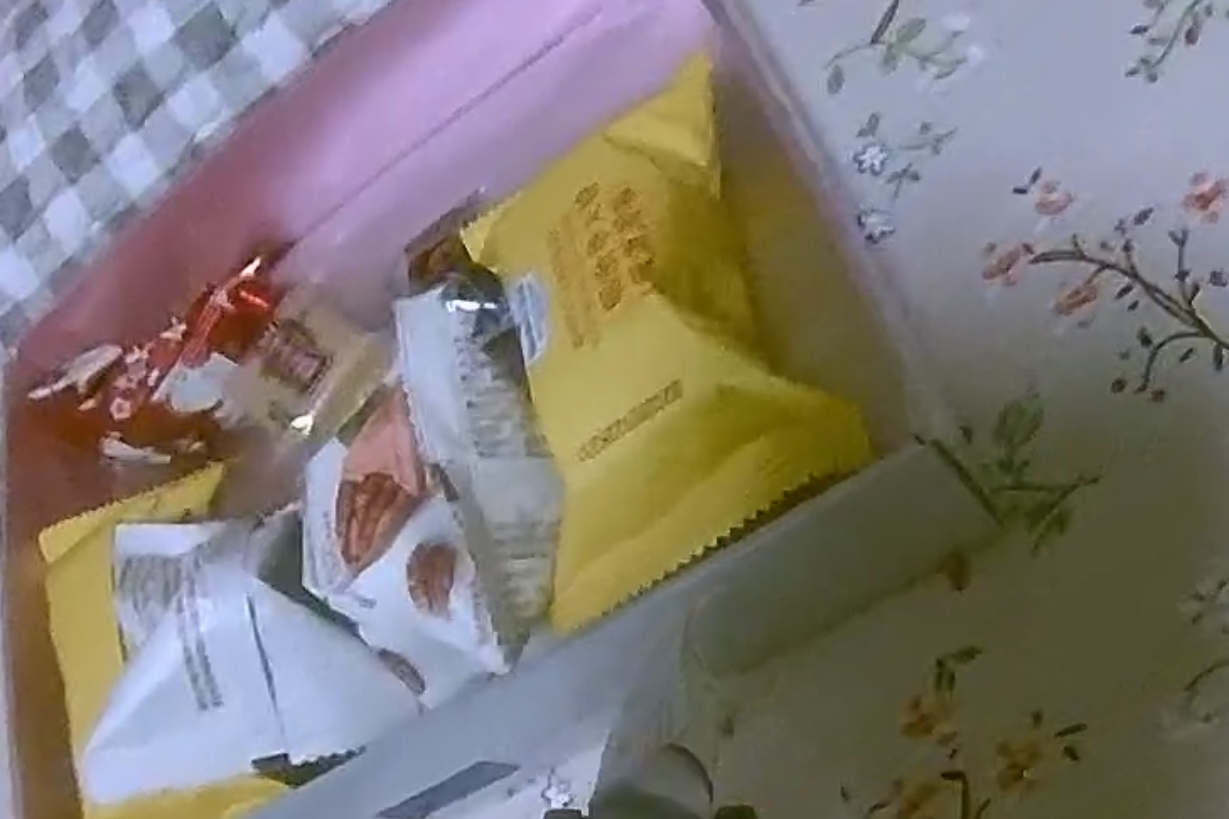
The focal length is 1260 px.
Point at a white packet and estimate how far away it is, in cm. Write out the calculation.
Location: (472, 413)
Edge pixels: (418, 293), (550, 596)
Apparent size = sqrt((550 - 418)^2 + (596 - 293)^2) = 331 px
True size ≈ 6.8 cm
Depth = focal length * true size / apparent size = 1260 * 6.8 / 331 = 25.9 cm
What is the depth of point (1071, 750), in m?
0.213
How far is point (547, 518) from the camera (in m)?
0.247
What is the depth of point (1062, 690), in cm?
21.7
